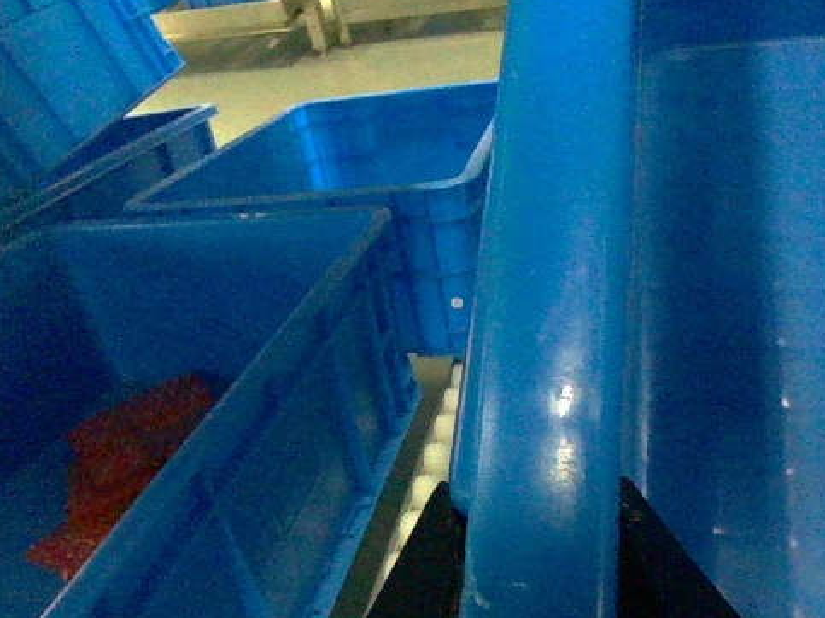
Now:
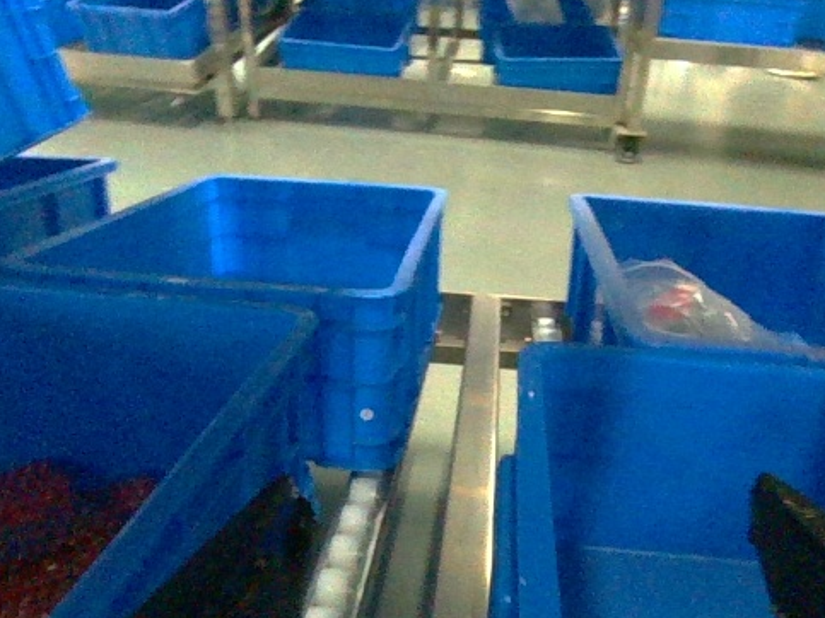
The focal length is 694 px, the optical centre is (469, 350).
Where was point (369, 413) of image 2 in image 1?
[459, 302]
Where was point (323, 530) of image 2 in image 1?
[428, 412]
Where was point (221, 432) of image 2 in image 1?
[304, 316]
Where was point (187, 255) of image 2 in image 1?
[287, 181]
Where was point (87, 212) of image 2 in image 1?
[197, 156]
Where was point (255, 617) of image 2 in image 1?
on the gripper
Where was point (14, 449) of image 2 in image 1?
[163, 367]
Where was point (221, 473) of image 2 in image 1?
[310, 352]
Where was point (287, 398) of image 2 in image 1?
[371, 289]
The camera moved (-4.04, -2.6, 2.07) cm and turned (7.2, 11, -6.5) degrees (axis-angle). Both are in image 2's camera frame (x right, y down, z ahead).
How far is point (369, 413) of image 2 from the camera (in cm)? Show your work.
In image 1: (459, 302)
Lens distortion: small
With the camera's turn undone = (459, 302) rotated by (-7.2, -11, 6.5) degrees = (325, 381)
Disparity in x = 325 - 369 = -44 px
Pixels from centre = 325 - 469 = -144 px
Depth = (focal length * move right - pixels from centre * move ahead) / disparity = (694 * (-4.04) - (-144) * 2.07) / (-44) = (-2803.76 - (-298.08)) / (-44) = -2505.68 / (-44) = 56.9 cm
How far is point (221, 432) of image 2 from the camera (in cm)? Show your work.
In image 1: (304, 316)
Lens distortion: small
With the camera's turn undone = (304, 316) rotated by (-7.2, -11, 6.5) degrees = (155, 376)
Disparity in x = 155 - 221 = -66 px
Pixels from centre = 155 - 469 = -314 px
Depth = (focal length * move right - pixels from centre * move ahead) / disparity = (694 * (-4.04) - (-314) * 2.07) / (-66) = (-2803.76 - (-649.98)) / (-66) = -2153.78 / (-66) = 32.6 cm
